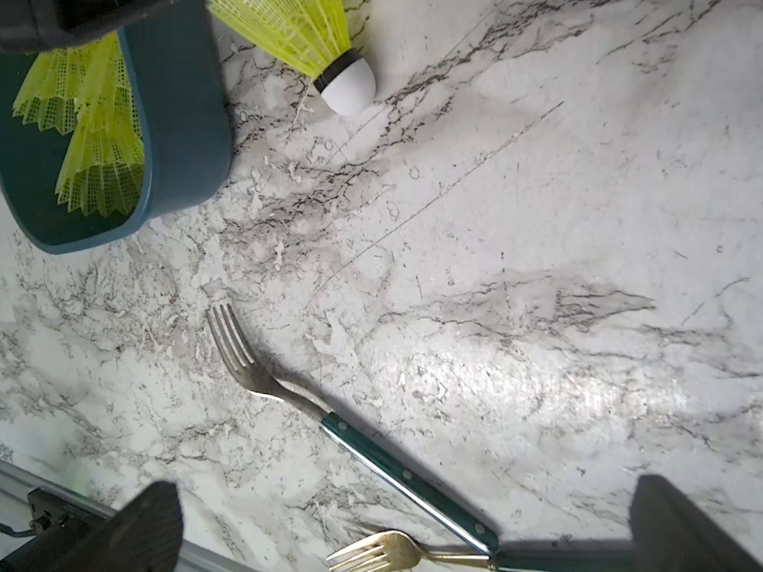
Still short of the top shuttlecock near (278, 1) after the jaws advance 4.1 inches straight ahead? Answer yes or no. yes
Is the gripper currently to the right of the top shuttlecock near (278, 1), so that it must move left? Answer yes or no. yes
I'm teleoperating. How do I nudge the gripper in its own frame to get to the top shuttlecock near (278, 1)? 2.1 inches to the left, 3.4 inches up, 5.9 inches forward
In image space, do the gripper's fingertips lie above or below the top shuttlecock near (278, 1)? below
